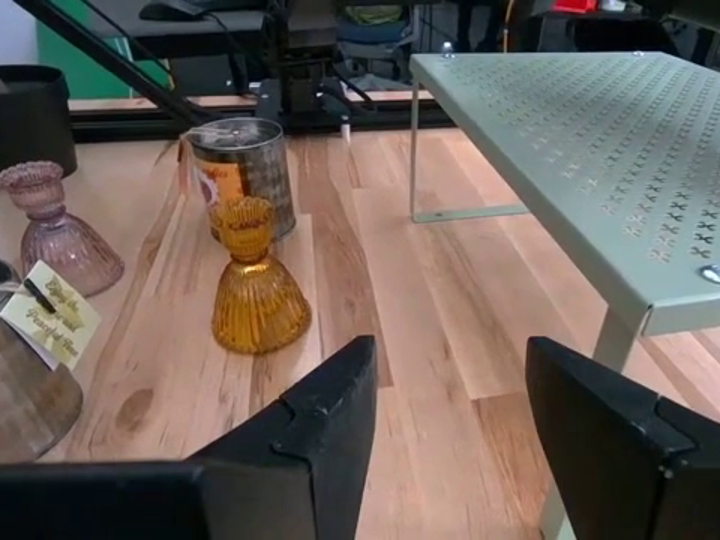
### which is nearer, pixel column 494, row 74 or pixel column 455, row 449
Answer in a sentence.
Out of pixel column 494, row 74 and pixel column 455, row 449, closest to the camera is pixel column 455, row 449.

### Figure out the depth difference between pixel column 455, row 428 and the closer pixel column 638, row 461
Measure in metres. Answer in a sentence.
In this image, pixel column 455, row 428 is behind pixel column 638, row 461 by roughly 0.220 meters.

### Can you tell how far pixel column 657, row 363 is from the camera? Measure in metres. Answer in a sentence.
The range from the camera to pixel column 657, row 363 is 0.311 meters.

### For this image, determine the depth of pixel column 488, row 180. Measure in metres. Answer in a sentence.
Pixel column 488, row 180 has a depth from the camera of 0.546 meters.

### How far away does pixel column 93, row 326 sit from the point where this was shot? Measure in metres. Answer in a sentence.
Pixel column 93, row 326 has a depth from the camera of 0.297 meters.

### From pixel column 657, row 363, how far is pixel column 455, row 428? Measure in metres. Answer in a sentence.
The distance of pixel column 657, row 363 from pixel column 455, row 428 is about 0.153 meters.

